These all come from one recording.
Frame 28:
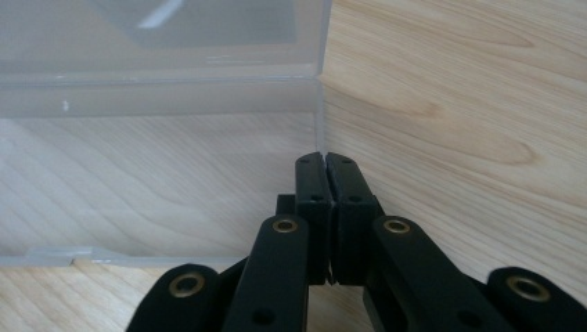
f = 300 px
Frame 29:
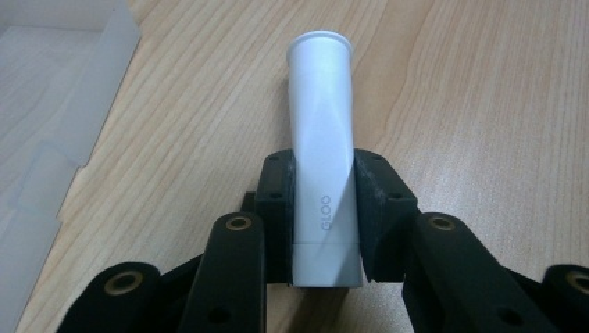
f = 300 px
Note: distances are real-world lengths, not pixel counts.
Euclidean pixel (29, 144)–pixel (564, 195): 21.3cm
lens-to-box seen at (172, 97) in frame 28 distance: 13.3cm
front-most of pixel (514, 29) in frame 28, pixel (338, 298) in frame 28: pixel (338, 298) in frame 28
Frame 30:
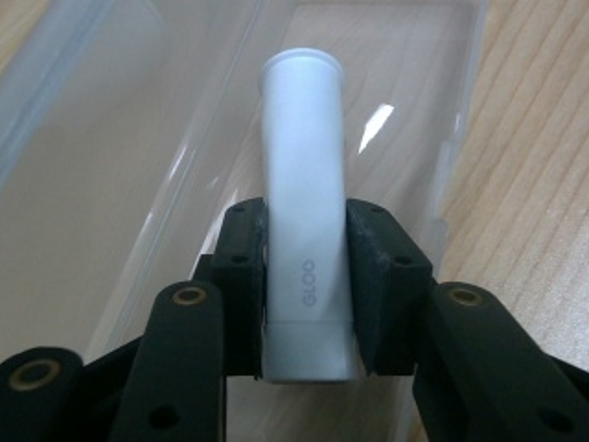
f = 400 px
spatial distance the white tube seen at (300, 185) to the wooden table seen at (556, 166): 7.5cm
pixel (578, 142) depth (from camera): 11.7cm
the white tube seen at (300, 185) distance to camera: 9.4cm
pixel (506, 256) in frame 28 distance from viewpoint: 10.6cm
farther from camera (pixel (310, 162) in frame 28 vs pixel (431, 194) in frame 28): pixel (431, 194) in frame 28
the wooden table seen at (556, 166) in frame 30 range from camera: 11.6cm
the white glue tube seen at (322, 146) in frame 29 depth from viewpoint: 9.3cm
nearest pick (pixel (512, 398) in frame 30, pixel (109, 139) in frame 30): pixel (512, 398) in frame 30
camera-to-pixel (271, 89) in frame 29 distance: 13.4cm
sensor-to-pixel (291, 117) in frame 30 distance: 9.9cm
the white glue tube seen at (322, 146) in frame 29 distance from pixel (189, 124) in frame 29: 6.3cm
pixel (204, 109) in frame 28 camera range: 12.7cm
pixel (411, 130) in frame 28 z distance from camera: 13.0cm
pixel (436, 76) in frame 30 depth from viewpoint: 13.6cm
